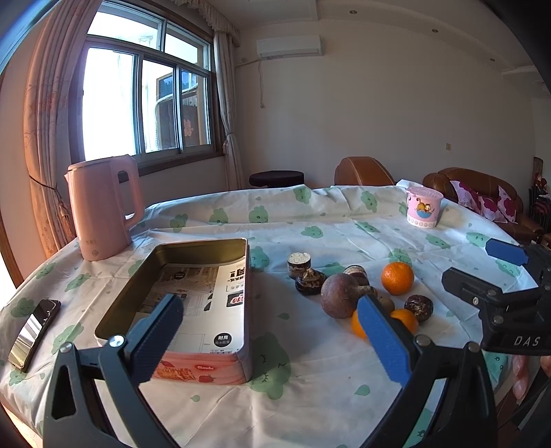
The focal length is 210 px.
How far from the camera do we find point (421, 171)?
2.084 m

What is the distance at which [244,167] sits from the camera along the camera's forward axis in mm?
2605

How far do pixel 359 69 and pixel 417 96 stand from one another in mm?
810

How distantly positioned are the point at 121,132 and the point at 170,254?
1350 millimetres

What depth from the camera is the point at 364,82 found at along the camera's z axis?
6.023 ft

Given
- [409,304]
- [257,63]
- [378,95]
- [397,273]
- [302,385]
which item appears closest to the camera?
[302,385]

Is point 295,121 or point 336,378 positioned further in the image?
point 295,121

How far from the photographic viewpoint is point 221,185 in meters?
2.321

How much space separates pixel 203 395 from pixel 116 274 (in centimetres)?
27.8

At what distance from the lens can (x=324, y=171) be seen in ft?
7.982

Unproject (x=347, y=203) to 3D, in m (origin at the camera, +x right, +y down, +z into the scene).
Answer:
(0.190, -0.078, 0.486)

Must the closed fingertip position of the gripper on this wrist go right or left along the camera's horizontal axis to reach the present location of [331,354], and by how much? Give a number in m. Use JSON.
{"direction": "right", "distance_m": 0.058}

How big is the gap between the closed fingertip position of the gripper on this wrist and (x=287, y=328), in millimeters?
97

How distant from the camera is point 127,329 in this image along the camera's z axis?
188 millimetres

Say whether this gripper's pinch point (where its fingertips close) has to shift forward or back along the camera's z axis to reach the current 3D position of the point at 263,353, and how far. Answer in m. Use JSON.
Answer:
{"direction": "forward", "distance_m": 0.046}

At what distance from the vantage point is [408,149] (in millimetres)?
2031

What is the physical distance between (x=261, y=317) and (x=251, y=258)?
0.132 metres

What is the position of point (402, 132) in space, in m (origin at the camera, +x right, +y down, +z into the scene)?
(1.625, -1.266, 1.965)

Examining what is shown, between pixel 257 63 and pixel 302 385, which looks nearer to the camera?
pixel 302 385

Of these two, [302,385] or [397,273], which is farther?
[397,273]

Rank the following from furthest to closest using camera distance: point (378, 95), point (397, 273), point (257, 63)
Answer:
1. point (257, 63)
2. point (378, 95)
3. point (397, 273)

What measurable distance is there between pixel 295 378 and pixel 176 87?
2138 mm

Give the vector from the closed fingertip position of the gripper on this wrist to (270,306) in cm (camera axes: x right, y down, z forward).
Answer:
(0.1, 4.8, 10.6)

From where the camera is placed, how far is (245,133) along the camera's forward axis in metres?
2.437

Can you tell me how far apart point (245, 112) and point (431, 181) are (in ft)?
8.000

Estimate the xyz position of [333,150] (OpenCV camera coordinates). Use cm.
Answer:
(76.8, -102.1, 230.4)

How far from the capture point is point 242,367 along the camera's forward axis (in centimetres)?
13.8
